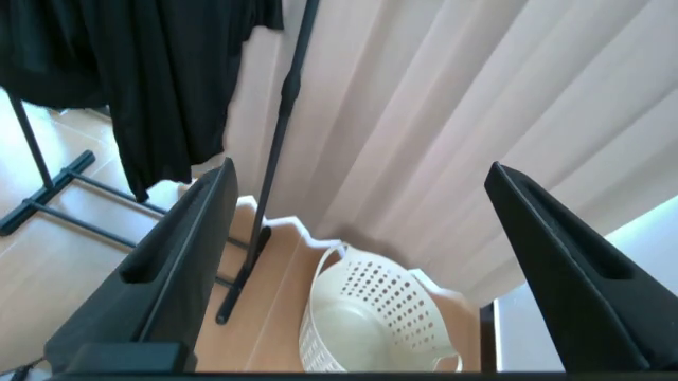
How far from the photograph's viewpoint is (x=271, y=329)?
1.11 m

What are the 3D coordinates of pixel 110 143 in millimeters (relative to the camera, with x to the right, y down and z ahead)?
(-855, -179, 1304)

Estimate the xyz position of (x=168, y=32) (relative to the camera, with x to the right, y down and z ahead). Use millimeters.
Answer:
(-350, -336, 723)

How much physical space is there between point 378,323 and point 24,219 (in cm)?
119.6

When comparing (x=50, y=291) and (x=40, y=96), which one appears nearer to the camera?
(x=40, y=96)

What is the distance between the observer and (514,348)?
3.388 ft

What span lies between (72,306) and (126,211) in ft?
1.09

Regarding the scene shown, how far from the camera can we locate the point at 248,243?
1.25 meters

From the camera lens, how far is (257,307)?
1131 mm

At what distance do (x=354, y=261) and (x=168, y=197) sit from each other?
0.72 meters

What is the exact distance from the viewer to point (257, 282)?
1.18 meters

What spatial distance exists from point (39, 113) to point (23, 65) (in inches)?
33.48

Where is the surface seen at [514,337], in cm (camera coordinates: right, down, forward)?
(56.0, 45.6, 104.5)

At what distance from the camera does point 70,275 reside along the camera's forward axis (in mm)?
1005

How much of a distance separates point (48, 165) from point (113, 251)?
0.41 meters

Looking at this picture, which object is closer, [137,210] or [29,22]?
[29,22]

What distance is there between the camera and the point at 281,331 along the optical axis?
3.646 feet

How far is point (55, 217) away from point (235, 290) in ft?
2.03

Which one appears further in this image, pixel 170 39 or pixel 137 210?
pixel 137 210

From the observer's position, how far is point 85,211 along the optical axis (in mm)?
1130

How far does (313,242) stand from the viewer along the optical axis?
133.9cm
